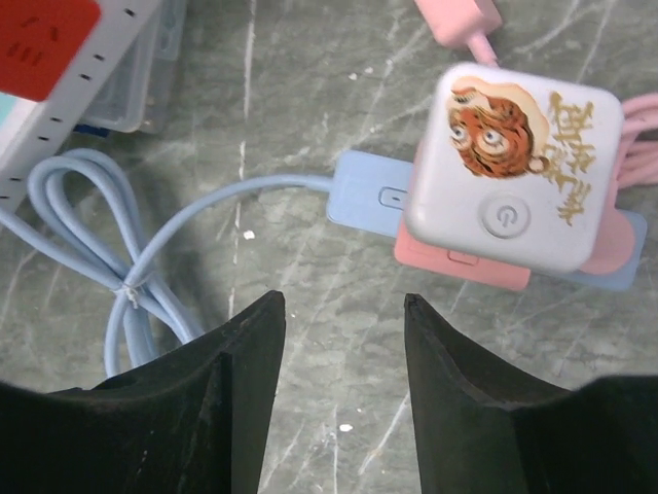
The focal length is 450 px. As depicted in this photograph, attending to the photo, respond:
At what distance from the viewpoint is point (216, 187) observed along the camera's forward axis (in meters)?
0.30

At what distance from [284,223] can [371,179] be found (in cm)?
7.1

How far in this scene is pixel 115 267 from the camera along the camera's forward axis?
0.27 m

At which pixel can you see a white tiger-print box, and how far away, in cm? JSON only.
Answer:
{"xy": [511, 165], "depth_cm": 12.8}

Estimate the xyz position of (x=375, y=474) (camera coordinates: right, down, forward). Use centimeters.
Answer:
(3.1, 15.1, 29.4)

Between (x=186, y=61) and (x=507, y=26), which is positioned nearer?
(x=507, y=26)

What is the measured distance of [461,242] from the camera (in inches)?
5.21

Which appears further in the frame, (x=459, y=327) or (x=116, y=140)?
(x=116, y=140)

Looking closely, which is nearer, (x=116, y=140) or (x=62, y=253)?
(x=62, y=253)

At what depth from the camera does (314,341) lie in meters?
0.30

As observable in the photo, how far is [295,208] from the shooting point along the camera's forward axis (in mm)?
293

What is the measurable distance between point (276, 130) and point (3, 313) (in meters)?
0.24

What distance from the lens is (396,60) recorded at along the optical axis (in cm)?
27.4

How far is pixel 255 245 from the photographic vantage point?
0.30 m

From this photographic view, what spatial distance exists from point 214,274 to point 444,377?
0.813 ft

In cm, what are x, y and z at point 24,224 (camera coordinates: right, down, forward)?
(-16.0, -1.2, 24.4)

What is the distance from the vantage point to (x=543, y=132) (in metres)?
0.13

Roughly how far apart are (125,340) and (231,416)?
0.809 feet
